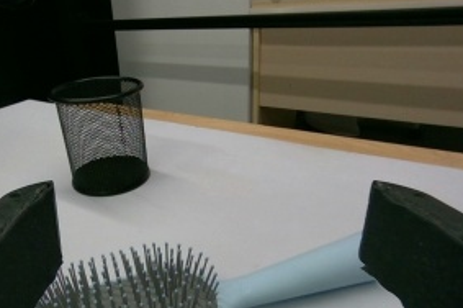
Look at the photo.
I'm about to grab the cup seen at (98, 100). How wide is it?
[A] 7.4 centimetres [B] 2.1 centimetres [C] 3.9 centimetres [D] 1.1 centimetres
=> A
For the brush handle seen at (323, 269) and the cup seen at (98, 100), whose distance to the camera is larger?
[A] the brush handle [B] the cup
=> B
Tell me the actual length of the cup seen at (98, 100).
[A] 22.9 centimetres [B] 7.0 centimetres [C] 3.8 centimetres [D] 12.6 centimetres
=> D
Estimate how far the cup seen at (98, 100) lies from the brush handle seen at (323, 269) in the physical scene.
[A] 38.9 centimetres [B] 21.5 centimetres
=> B
